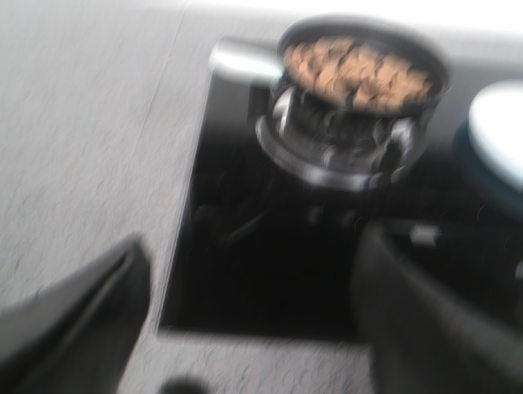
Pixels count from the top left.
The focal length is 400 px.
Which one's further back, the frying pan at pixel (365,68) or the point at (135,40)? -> the point at (135,40)
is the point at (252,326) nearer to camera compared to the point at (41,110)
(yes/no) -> yes
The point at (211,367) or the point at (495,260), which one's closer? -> the point at (211,367)
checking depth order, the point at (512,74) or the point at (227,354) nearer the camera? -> the point at (227,354)
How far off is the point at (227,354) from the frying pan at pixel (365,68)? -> roughly 285 mm
